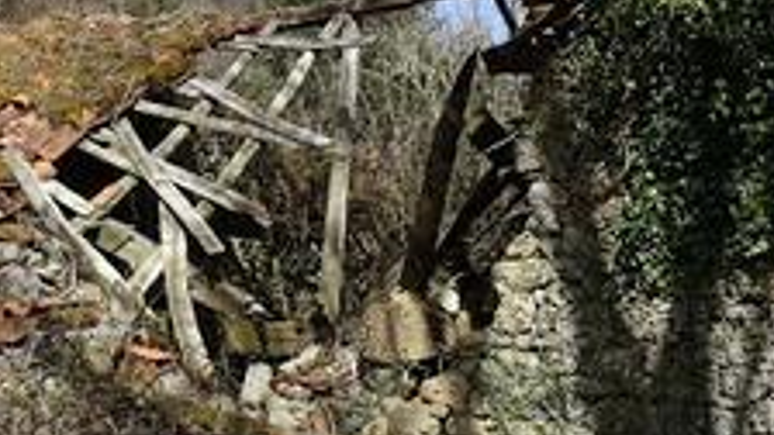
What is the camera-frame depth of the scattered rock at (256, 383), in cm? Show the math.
Edge pixels: (265, 362), (249, 409)
Real span across the line of sight ≈ 32.6 cm
Span in the image = √((265 − 249)² + (409 − 362)²) = 50 px
Focal length ≈ 1100 px
Depth = focal length × real span ÷ span in the image = 1100 × 32.6 ÷ 50 = 717.2 cm
